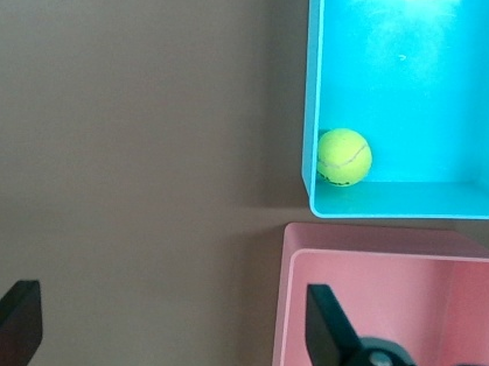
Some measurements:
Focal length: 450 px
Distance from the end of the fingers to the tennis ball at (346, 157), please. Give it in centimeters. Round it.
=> 38 cm
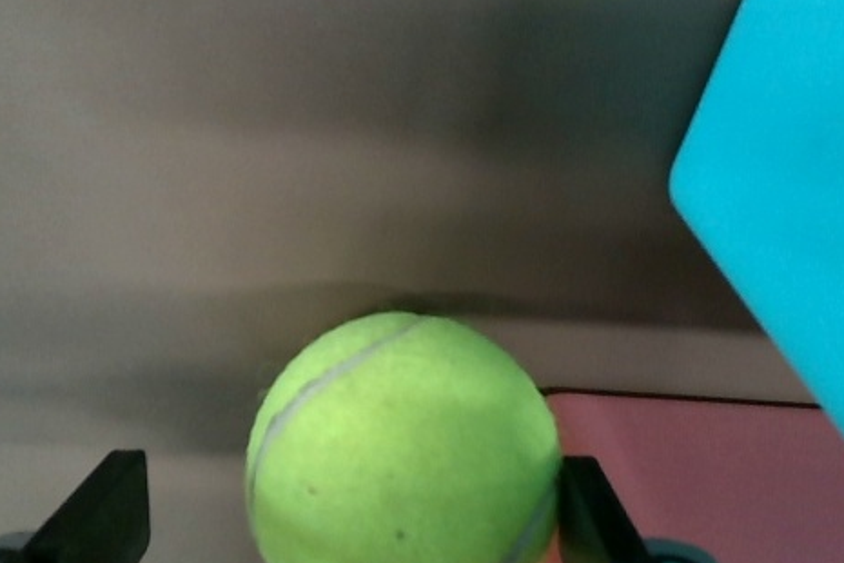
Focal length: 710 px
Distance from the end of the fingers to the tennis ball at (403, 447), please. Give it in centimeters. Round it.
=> 4 cm
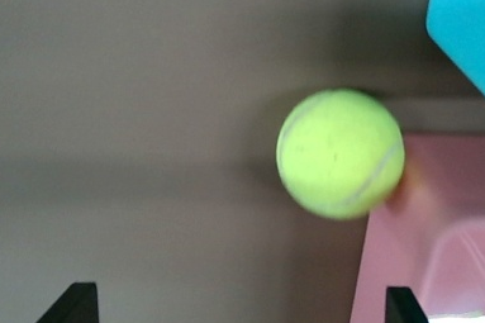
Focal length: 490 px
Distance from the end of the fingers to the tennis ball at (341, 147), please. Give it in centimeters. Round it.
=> 11 cm
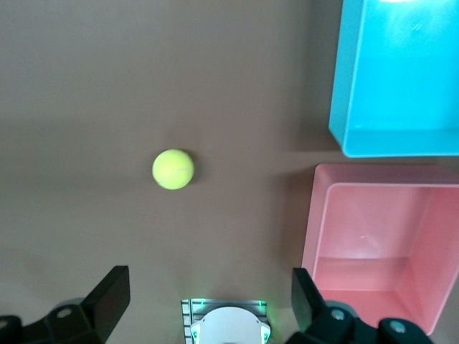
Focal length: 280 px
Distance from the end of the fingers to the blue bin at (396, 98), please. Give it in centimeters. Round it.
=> 44 cm
